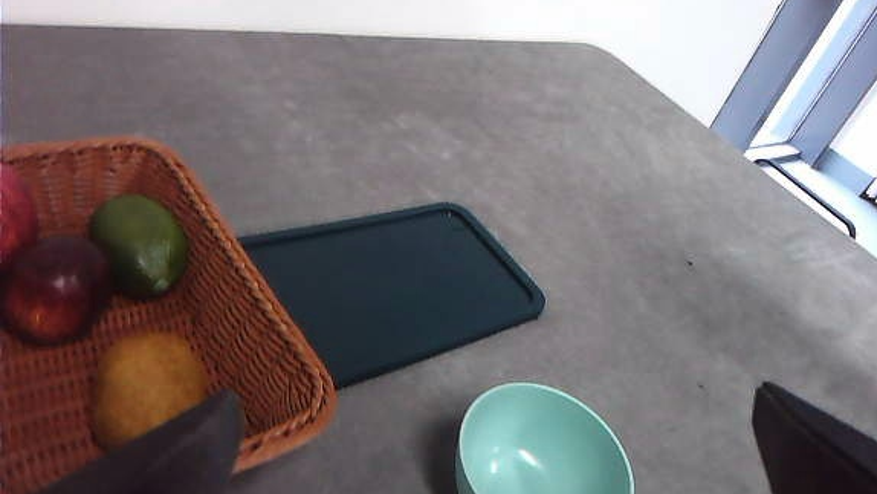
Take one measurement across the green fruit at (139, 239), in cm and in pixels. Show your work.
Actual size ~ 7.5 cm
Edge pixels: (117, 197), (166, 289)
Size in pixels = sqrt((166 - 117)**2 + (289 - 197)**2) = 104 px
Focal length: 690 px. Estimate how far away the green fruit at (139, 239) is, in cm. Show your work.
Depth = focal length * actual size / size in pixels = 690 * 7.5 / 104 = 49.8 cm
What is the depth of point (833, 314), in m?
0.837
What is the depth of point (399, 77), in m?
0.919
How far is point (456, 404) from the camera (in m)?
0.528
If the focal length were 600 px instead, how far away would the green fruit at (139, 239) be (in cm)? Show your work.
Depth = focal length * actual size / size in pixels = 600 * 7.5 / 104 = 43.3 cm
